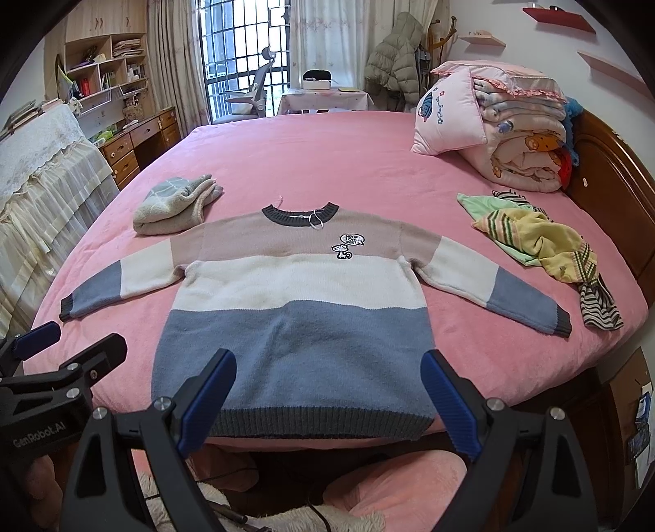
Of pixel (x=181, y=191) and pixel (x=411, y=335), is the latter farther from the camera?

Nope.

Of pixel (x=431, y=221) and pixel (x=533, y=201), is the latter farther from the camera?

Yep.

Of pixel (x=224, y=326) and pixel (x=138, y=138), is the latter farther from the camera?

Yep.

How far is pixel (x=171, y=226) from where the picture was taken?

0.527 m.

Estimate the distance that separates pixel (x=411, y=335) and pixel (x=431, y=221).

0.353 m.

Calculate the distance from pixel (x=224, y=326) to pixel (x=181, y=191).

0.368 m.

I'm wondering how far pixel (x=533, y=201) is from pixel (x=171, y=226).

1.243 m.

